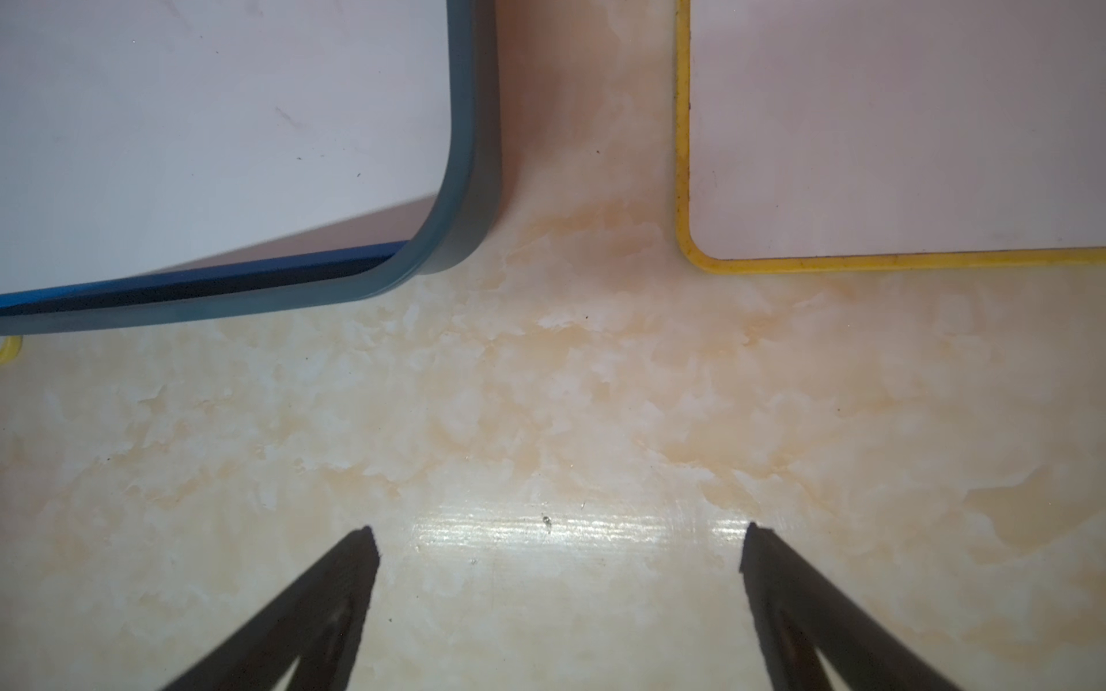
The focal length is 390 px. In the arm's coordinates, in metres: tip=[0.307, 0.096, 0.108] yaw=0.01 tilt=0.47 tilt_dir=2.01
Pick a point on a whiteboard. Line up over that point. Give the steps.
Whiteboard: pixel (213, 131)
Going straight down, the gripper lands at: (595, 439)
Error right in the image ≈ -0.209 m
Error up in the image ≈ 0.150 m
Image right, in the arm's axes = (cos(yaw), sin(yaw)) = (cos(0.01), sin(0.01)) = (1.000, 0.010)
Image up, in the arm's axes = (-sin(yaw), cos(yaw)) = (-0.010, 1.000)
Move = error right × image right + error up × image up = -0.209 × (1.000, 0.010) + 0.150 × (-0.010, 1.000) = (-0.210, 0.148) m
Target = tip + move = (0.307, 0.096) + (-0.210, 0.148) = (0.097, 0.244) m
Distance to move = √((-0.210)² + 0.148²) = 0.257 m
Lined up already (within 0.02 m)? 0.257 ≥ 0.02, so no
